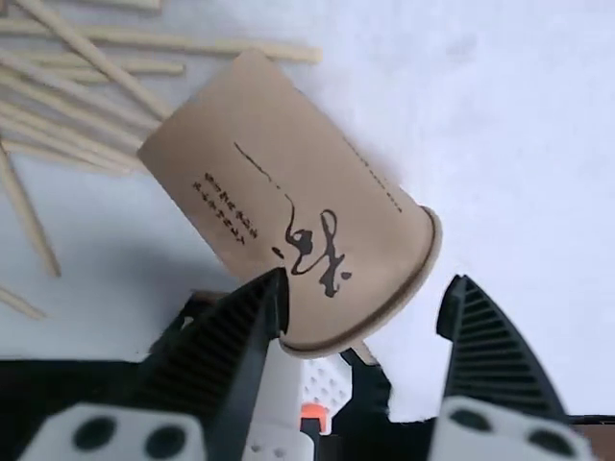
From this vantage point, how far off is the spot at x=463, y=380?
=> 8.7 cm from the camera.
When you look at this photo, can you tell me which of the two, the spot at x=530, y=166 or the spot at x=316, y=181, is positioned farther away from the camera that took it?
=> I think the spot at x=530, y=166.
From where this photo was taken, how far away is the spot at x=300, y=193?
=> The spot at x=300, y=193 sits about 13.8 cm away.
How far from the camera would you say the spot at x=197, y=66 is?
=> Roughly 16.9 cm.
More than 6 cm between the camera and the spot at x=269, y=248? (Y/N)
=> Y
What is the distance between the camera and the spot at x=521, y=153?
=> It's 18.3 cm away.
